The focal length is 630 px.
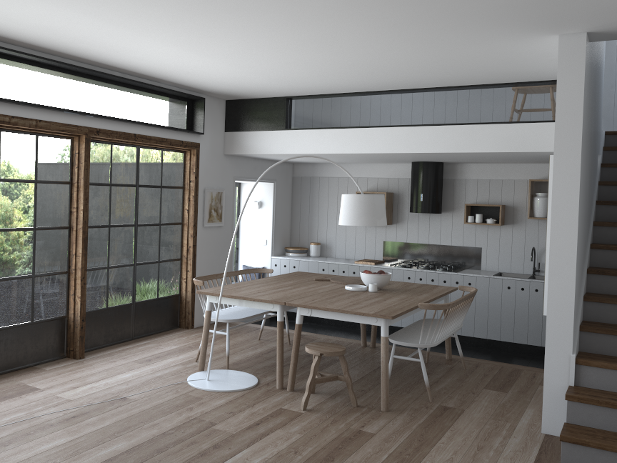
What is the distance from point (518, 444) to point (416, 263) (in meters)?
4.51

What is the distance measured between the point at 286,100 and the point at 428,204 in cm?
235

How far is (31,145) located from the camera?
18.0 ft

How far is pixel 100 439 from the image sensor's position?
13.5ft

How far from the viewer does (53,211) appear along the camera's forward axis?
5.78m

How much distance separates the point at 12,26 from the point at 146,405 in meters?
3.04

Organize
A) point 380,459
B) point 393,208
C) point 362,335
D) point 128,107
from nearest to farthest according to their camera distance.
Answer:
point 380,459 → point 128,107 → point 362,335 → point 393,208

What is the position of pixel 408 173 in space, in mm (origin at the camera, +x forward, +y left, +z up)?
(8913, -1377, 805)

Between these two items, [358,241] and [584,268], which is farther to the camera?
[358,241]

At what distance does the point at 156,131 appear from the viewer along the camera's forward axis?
6806mm

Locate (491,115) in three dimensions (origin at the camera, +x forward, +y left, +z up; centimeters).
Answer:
(661, -187, 119)

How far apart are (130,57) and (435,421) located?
3.97 metres

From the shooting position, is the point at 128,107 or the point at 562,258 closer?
the point at 562,258

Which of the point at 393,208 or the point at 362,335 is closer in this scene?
the point at 362,335

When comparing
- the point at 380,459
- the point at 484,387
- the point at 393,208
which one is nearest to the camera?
the point at 380,459

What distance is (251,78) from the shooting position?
6467 millimetres

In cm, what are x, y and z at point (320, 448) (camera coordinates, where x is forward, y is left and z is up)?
(421, -8, -142)

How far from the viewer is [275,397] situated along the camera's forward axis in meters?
5.19

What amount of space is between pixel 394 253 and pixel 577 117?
4.66 metres

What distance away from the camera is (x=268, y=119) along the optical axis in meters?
7.69

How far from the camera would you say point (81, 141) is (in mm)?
5895

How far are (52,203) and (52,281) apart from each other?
0.73 meters

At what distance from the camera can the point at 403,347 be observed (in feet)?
23.6
